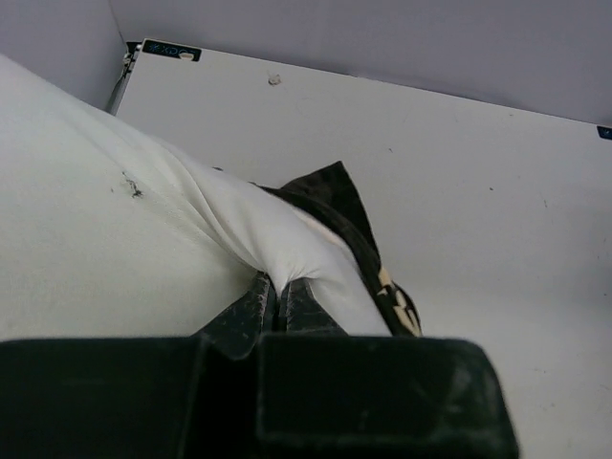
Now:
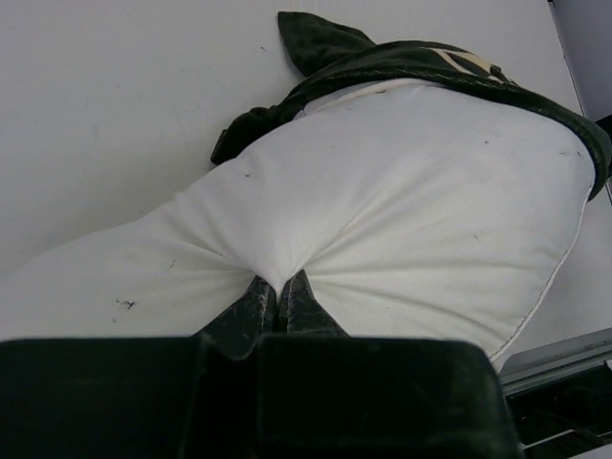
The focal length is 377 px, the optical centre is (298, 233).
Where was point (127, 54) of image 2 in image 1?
[287, 133]
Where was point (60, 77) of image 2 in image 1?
[237, 139]
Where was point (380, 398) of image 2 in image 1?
on the gripper
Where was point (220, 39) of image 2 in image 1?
[357, 135]
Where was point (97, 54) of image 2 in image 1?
[266, 129]
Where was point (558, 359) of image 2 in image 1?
out of view
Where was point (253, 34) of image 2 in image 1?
[383, 137]
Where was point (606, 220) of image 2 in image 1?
out of view
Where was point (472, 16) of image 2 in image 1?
[574, 157]
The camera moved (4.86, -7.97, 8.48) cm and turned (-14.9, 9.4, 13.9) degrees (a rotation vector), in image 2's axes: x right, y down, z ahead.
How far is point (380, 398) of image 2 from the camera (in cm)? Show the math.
Same point in image 1: it moves with the camera, so can't triangulate
Estimated depth ≈ 3.2 cm
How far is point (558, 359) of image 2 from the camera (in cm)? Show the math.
Same point in image 1: out of view, so can't triangulate
Estimated depth ≈ 59.7 cm
